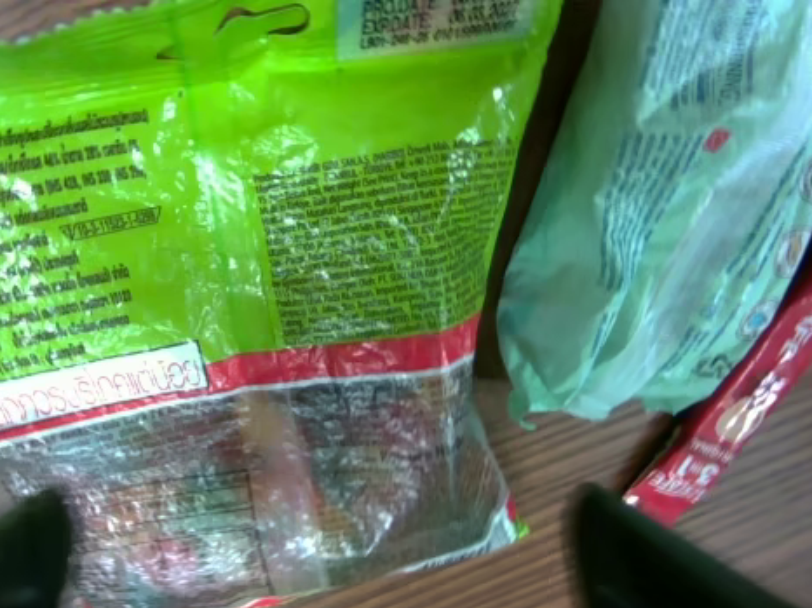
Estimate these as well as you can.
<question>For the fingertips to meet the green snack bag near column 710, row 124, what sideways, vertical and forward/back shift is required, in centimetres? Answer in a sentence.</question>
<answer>From the current fingertip position, the green snack bag near column 710, row 124 is reached by moving 8.4 cm right, 5.6 cm up and 5.6 cm forward.</answer>
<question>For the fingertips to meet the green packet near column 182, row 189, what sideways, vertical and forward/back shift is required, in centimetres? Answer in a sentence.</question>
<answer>From the current fingertip position, the green packet near column 182, row 189 is reached by moving 2.7 cm left, 4.6 cm up and 3.8 cm forward.</answer>
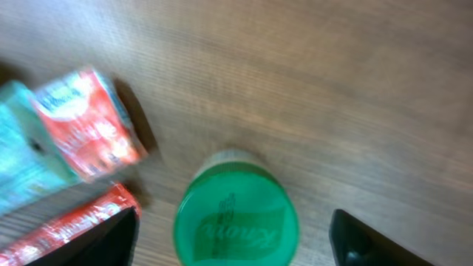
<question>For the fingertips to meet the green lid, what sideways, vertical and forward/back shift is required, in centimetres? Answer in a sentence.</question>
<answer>From the current fingertip position, the green lid is reached by moving 0.2 cm right, 2.0 cm down and 1.6 cm forward.</answer>
